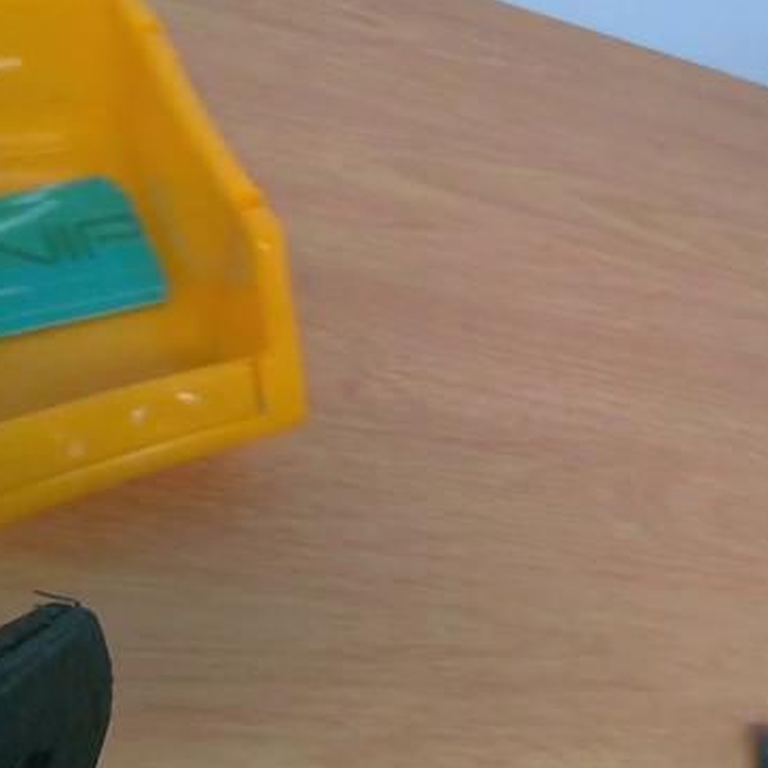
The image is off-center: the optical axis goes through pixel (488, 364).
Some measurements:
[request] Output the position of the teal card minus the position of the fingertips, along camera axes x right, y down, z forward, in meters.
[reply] (-0.167, -0.075, 0.218)
